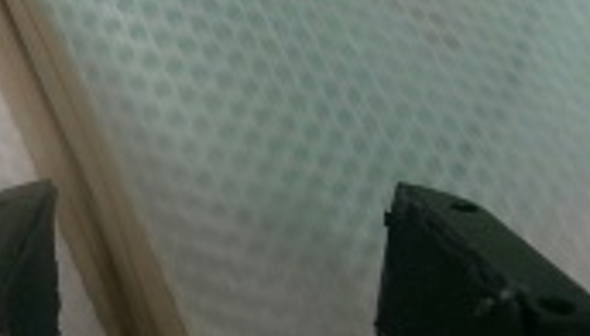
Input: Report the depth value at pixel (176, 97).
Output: 14.2 cm
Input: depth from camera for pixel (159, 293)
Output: 13.2 cm
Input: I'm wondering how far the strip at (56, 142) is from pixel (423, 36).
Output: 7.7 cm
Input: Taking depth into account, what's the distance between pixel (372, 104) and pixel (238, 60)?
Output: 2.8 cm
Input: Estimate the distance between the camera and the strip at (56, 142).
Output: 13.5 cm
